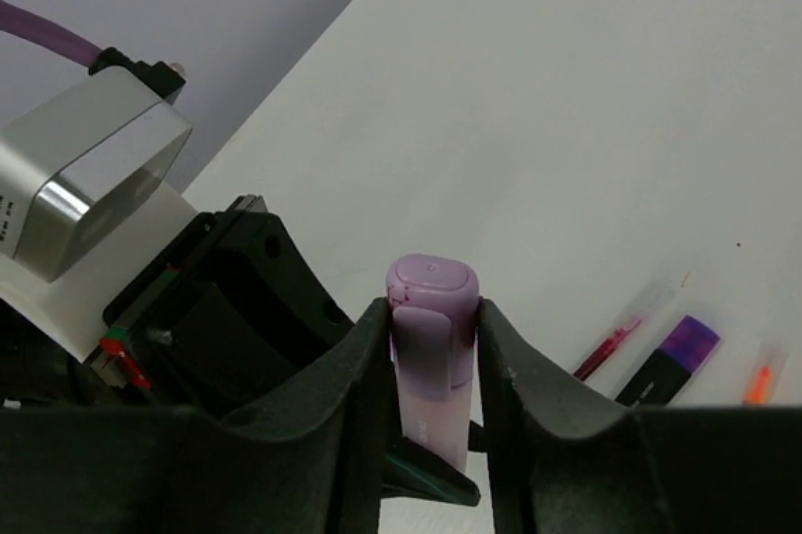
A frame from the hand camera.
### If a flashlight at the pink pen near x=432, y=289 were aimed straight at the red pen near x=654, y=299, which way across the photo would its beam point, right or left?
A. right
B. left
A

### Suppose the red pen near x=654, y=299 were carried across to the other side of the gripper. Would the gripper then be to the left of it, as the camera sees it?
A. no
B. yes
A

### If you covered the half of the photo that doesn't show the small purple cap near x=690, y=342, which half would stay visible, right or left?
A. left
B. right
B

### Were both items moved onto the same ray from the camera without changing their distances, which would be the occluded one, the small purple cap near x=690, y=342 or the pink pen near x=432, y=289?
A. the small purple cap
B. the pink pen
A

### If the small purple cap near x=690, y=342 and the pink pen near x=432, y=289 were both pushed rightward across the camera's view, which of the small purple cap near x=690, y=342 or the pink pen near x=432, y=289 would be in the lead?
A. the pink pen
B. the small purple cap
B

